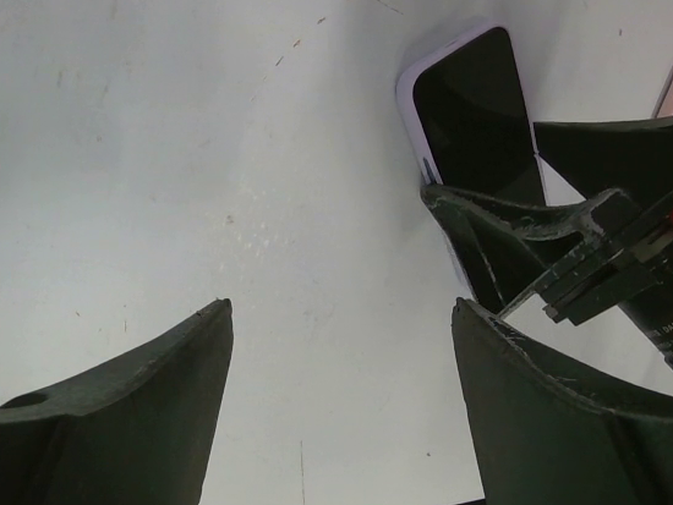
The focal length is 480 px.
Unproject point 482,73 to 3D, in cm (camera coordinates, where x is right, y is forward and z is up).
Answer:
(7.9, 25.2, 9.7)

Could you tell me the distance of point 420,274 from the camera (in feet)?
0.92

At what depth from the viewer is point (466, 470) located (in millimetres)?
366

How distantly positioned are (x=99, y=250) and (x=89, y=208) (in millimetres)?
18

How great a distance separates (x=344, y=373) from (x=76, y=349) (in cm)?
14.1

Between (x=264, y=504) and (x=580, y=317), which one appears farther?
(x=264, y=504)

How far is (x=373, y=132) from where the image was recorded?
239 millimetres

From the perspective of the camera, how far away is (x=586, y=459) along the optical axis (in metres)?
0.07

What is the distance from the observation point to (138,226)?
19.8cm

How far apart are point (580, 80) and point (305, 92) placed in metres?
0.20

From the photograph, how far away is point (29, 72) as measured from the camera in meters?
0.17

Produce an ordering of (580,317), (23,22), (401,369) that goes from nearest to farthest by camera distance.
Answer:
(23,22), (580,317), (401,369)

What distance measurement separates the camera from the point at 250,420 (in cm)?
25.5

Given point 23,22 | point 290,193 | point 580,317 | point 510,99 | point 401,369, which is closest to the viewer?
point 23,22

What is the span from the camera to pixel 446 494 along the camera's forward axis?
1.195 ft

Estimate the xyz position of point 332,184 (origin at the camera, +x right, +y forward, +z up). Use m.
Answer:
(-0.002, 0.237, 0.035)

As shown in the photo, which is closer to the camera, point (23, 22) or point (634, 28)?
point (23, 22)

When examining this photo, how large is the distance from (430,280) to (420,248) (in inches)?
0.92

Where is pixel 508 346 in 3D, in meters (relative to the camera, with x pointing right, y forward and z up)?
(0.037, 0.099, -0.020)

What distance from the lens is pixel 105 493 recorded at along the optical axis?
0.233ft

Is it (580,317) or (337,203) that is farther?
(337,203)

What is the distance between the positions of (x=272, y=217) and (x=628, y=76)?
10.75 inches

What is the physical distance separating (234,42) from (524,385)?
0.17 m
